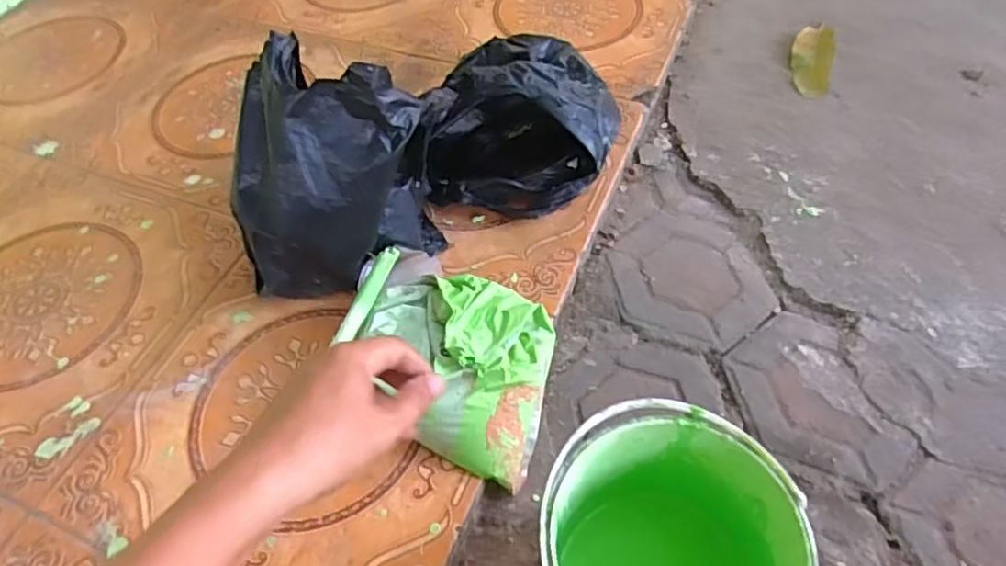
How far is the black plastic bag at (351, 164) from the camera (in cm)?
72.8
